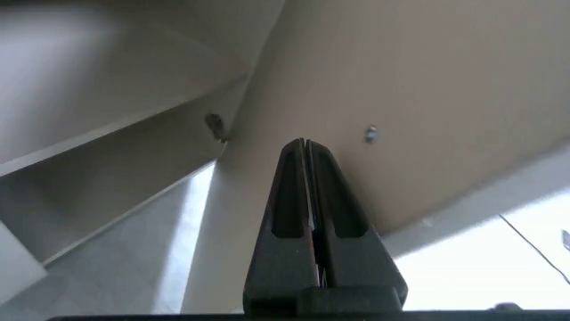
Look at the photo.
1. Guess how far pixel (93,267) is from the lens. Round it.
61 cm
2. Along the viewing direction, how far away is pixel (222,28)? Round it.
49 cm
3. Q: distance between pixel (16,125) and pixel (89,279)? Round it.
41 cm
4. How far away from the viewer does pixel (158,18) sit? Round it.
49 cm
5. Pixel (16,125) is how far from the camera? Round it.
31 cm
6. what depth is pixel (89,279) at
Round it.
59 cm
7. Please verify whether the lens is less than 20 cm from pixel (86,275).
Nope
